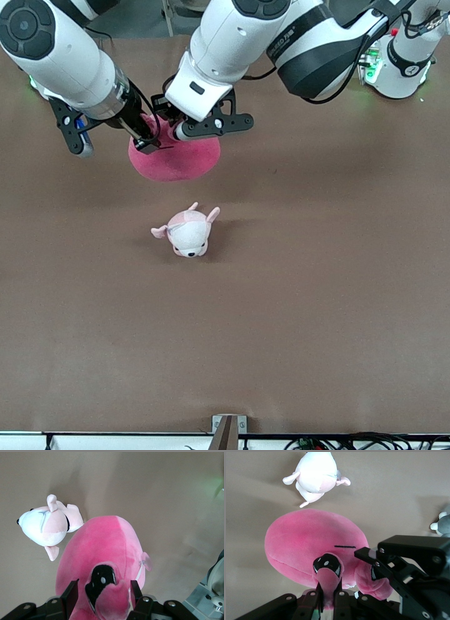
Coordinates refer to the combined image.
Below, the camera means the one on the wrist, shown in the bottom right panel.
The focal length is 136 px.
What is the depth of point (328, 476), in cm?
31.8
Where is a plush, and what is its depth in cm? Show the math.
Location: (310, 547)
Endpoints: (278, 518), (382, 599)
Span in the image = √((382 − 278)² + (599 − 518)²) = 132 px
Actual span ≈ 19.4 cm
Distance = focal length × actual span ÷ span in the image = 136 × 19.4 ÷ 132 = 20.0 cm
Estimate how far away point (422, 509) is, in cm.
67.7
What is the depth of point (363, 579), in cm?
18.7
